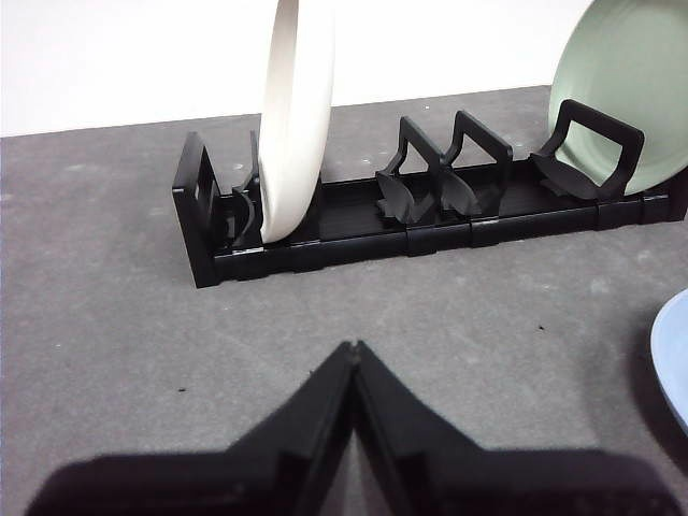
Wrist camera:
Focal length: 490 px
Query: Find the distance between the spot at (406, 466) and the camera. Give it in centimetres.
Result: 6.4cm
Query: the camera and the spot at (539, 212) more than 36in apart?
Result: No
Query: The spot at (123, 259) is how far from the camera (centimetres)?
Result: 39.3cm
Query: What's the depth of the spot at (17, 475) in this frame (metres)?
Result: 0.234m
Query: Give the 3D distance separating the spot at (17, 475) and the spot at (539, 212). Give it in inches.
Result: 14.7in
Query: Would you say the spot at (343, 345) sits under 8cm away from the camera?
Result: No
